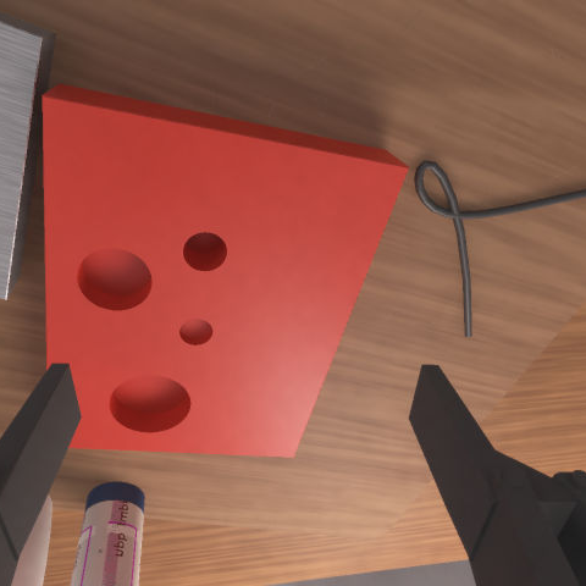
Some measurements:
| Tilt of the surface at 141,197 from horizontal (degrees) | 0 |
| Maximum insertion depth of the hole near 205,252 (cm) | 2 |
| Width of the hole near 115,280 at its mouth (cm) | 3 |
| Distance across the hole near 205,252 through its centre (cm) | 2 |
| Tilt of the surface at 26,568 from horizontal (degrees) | 87 |
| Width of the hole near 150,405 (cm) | 5 |
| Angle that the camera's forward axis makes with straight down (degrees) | 35 |
